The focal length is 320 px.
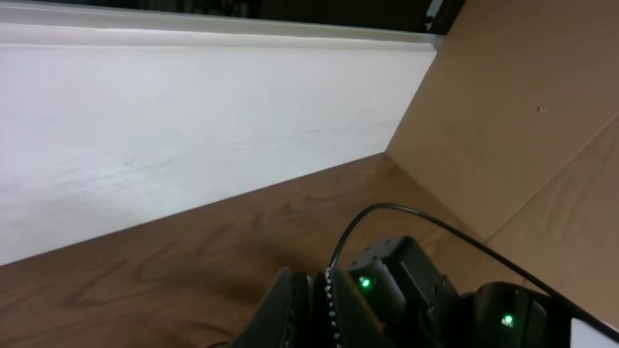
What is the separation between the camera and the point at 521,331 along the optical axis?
220 mm

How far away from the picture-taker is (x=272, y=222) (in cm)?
70.5

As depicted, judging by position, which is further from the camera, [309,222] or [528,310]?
[309,222]

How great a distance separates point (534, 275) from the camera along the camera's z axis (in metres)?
0.799

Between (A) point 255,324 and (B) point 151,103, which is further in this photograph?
(B) point 151,103

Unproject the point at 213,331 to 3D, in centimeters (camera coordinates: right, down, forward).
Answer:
(-15.9, 25.3, 50.4)

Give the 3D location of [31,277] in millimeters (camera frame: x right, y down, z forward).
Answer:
(-434, 161, 482)

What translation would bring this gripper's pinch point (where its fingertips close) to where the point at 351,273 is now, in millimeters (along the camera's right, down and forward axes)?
(37, 56, 190)

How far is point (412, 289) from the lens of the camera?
25.2 cm

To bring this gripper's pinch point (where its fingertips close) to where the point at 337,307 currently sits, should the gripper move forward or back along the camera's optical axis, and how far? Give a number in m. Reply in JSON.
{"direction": "back", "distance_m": 0.027}

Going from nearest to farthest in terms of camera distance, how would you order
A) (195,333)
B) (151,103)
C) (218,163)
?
(151,103)
(195,333)
(218,163)

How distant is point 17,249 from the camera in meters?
0.481

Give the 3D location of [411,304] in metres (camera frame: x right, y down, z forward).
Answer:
(0.081, 0.107, 0.255)

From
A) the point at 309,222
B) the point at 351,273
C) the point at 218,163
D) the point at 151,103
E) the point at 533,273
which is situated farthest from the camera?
the point at 533,273

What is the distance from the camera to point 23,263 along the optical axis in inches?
19.40

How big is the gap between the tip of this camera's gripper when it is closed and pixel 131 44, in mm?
419

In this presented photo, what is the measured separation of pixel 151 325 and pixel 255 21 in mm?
512

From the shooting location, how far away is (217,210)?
0.685m

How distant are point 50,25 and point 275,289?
16.26 inches

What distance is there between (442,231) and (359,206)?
24.3 cm

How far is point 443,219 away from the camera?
89.8cm

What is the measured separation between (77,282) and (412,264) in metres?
0.525

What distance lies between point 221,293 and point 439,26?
2.703ft

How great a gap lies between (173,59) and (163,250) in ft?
1.131

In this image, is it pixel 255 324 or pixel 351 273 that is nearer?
pixel 255 324

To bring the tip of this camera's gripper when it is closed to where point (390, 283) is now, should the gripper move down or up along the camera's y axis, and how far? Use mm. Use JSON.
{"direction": "down", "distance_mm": 56}

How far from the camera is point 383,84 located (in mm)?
802
